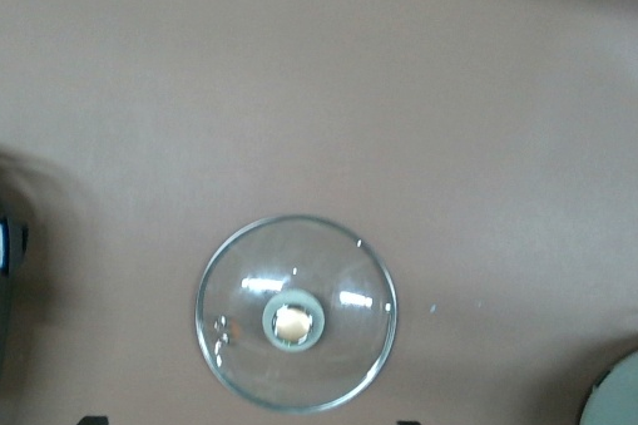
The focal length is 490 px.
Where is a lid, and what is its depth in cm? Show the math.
Position in the image: (297, 299)
Opposite edges: (199, 289), (392, 337)
Apparent size = √((392 − 199)² + (337 − 289)²) = 199 px
True size ≈ 24.0 cm
Distance = focal length × true size / apparent size = 490 × 24.0 / 199 = 59.1 cm
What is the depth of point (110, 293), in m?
0.59
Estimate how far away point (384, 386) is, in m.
0.59
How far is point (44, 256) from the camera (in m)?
0.59
